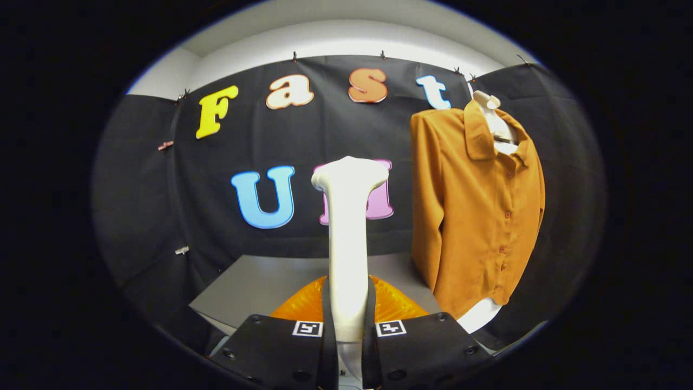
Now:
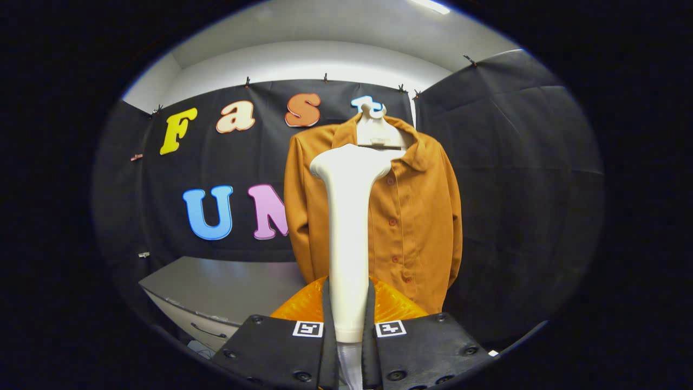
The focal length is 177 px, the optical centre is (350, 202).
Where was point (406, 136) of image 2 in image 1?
[512, 130]
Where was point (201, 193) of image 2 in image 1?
[255, 176]
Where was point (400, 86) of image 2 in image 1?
[456, 69]
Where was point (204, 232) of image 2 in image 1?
[260, 220]
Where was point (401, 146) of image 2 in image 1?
[510, 140]
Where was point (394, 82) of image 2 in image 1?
[450, 64]
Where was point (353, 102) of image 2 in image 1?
[418, 80]
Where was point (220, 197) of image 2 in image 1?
[278, 180]
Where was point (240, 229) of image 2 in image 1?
[304, 215]
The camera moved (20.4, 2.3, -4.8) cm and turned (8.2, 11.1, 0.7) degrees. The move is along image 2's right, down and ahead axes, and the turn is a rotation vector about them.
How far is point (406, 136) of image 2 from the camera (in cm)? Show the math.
Same point in image 1: (512, 130)
Lens distortion: too large to triangulate
Depth ≈ 41.7 cm
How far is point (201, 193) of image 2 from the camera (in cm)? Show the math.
Same point in image 1: (255, 176)
Lens distortion: too large to triangulate
Depth ≈ 67.8 cm
